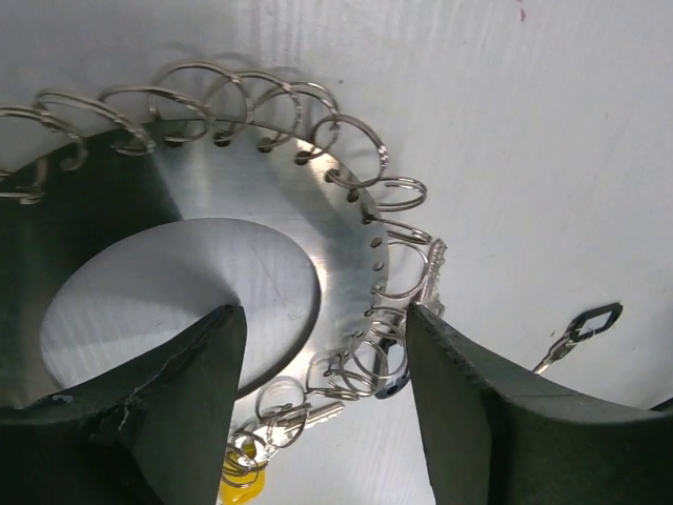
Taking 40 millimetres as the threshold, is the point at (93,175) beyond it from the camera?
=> yes
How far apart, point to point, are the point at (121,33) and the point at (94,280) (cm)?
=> 5.7
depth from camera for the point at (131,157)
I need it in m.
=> 0.094
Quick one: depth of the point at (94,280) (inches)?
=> 4.3
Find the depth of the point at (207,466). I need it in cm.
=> 10.5
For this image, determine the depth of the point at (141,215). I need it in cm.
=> 10.3
